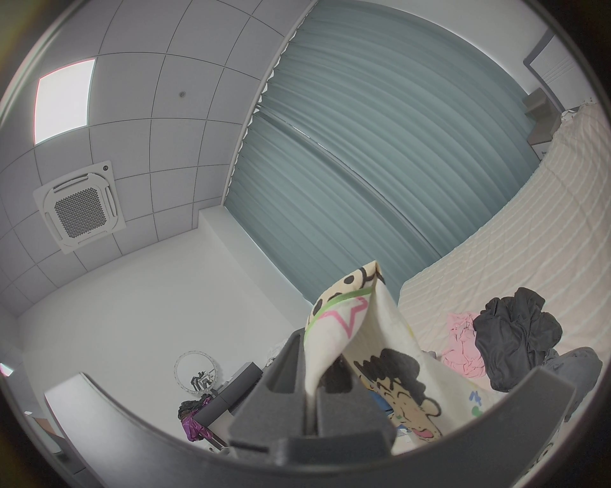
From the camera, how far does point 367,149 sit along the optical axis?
1255mm

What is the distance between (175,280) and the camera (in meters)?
1.897

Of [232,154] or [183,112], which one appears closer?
[183,112]

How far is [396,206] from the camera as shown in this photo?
1.291m

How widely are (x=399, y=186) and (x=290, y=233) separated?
4.414 ft

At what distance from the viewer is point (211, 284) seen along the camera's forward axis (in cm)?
213.6

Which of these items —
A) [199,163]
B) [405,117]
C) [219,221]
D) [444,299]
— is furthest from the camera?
[219,221]

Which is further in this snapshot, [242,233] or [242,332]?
[242,233]

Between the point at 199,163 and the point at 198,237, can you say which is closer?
the point at 199,163

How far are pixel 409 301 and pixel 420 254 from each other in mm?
554

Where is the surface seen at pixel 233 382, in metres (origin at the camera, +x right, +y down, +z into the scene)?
(-0.705, 1.358, 1.241)

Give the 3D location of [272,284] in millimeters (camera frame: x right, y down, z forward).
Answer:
(-452, 563, 2208)

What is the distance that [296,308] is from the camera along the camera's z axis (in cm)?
215.2

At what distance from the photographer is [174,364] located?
4.213 feet

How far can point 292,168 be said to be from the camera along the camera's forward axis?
1.720 meters

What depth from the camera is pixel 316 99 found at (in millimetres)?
1280

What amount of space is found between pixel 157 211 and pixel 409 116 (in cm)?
298.3

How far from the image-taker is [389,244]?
4.739 ft

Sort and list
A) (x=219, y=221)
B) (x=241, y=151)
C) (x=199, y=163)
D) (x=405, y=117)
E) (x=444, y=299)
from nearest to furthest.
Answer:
(x=444, y=299), (x=405, y=117), (x=199, y=163), (x=241, y=151), (x=219, y=221)

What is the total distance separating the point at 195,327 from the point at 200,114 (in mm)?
2478

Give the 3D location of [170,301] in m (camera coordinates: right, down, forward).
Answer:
(-1.758, 0.756, 1.701)

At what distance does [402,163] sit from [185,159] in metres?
2.299

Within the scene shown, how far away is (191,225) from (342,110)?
2.751 m
